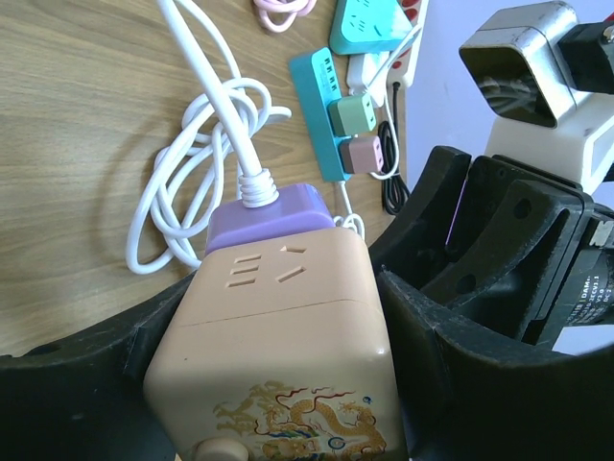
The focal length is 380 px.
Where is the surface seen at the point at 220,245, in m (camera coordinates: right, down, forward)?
(-0.030, 0.003, 0.126)

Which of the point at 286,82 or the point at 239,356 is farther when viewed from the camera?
the point at 286,82

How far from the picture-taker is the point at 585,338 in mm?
645

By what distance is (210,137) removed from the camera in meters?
0.32

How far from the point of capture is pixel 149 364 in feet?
0.29

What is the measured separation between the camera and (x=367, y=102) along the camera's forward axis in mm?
434

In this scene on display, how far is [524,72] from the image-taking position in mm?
141

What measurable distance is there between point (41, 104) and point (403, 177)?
0.68 metres

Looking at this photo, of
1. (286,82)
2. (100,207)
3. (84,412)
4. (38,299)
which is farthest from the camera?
(286,82)

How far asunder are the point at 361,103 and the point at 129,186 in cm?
26.8

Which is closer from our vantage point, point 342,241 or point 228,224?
point 342,241

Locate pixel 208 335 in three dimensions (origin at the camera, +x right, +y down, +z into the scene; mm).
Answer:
(-22, 22, 83)

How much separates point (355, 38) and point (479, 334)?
19.37 inches

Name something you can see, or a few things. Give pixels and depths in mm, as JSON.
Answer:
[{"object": "beige cube", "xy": [288, 288], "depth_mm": 93}]

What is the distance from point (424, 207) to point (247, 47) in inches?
10.94

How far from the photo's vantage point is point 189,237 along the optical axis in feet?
1.03

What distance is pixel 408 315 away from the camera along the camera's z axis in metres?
0.10

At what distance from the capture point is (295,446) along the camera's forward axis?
8.1 cm
